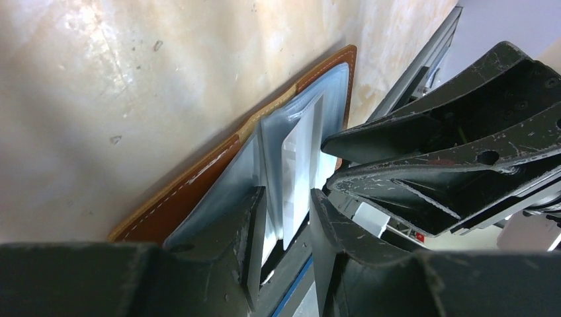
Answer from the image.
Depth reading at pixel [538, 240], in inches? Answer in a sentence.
Judging by eye, pixel [538, 240] is 32.0 inches from the camera.
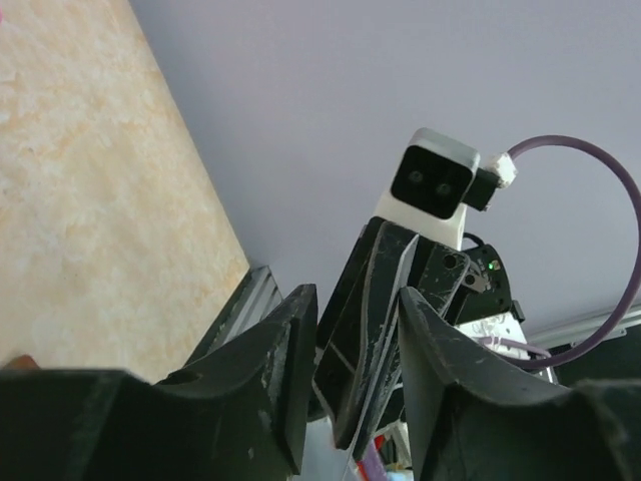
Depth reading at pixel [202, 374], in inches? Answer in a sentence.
Judging by eye, pixel [202, 374] is 2.9 inches from the camera.
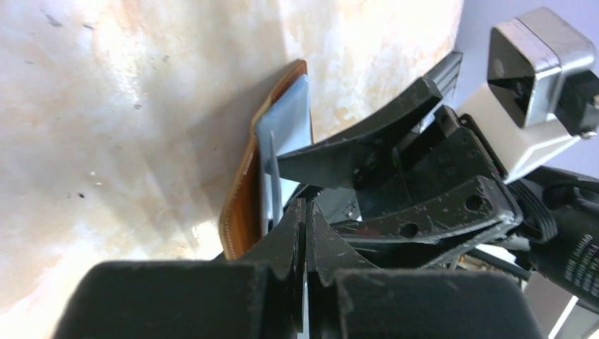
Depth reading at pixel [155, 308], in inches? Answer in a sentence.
Judging by eye, pixel [155, 308] is 1.2 inches from the camera.
